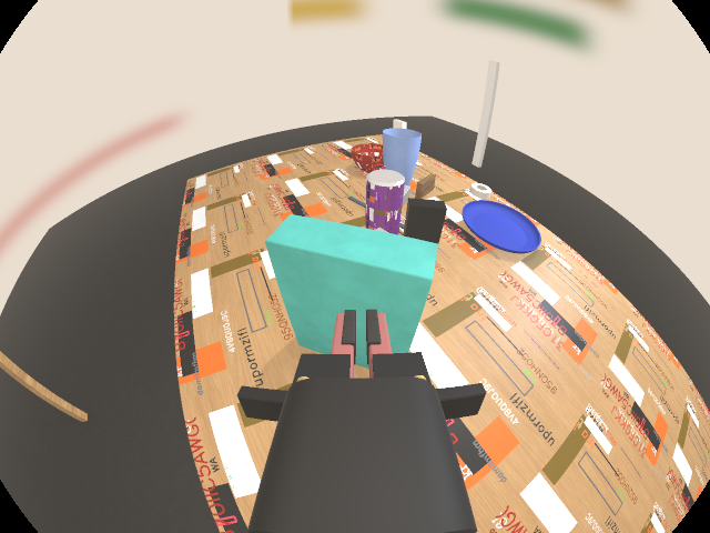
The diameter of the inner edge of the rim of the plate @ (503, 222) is 7.4 inches.
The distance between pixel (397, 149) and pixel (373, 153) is 8.7 inches.
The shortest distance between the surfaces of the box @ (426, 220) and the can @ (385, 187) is 0.5 inches.
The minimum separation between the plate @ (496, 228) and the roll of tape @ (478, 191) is 2.0 inches.
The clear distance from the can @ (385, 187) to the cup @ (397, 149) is 5.8 inches.
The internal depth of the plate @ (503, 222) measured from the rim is 0.7 inches.
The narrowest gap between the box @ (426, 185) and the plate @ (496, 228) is 4.3 inches.
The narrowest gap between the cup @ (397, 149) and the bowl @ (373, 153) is 0.7 inches.
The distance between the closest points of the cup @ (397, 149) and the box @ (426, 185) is 1.3 inches.
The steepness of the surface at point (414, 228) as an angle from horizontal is 90 degrees.
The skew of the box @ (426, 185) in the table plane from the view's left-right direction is 50 degrees.
